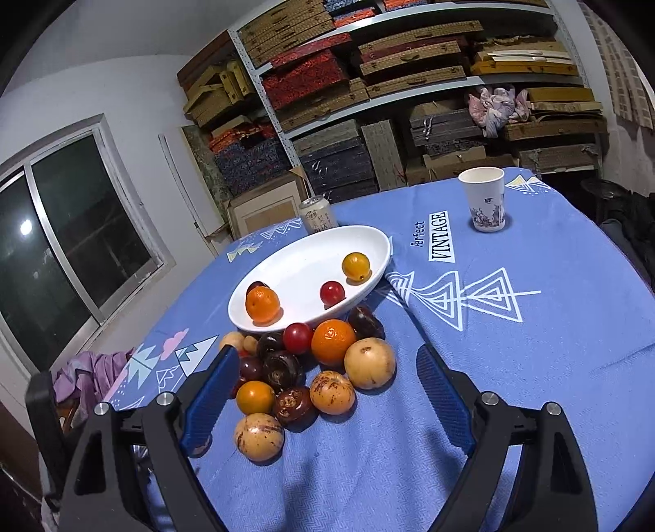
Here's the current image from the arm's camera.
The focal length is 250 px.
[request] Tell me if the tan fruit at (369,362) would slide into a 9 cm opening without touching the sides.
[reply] yes
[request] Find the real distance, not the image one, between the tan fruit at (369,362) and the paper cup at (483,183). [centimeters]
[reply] Around 27.2 cm.
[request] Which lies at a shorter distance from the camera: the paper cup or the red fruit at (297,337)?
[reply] That's the red fruit.
